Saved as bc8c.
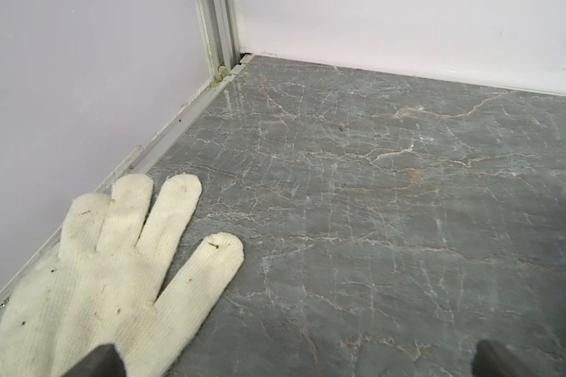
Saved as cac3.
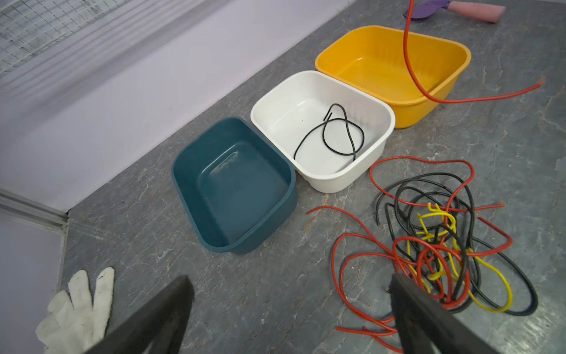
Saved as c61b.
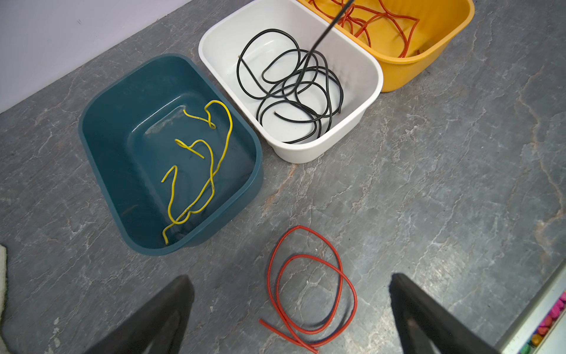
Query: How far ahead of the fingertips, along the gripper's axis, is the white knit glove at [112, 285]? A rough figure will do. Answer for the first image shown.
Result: 4 inches
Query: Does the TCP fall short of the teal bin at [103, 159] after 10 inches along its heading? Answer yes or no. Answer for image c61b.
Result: No
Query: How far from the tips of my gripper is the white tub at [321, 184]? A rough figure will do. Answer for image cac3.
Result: 8 inches
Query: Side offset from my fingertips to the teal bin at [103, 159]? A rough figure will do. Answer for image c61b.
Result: Left 9 inches
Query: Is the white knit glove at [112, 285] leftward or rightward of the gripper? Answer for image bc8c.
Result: Left
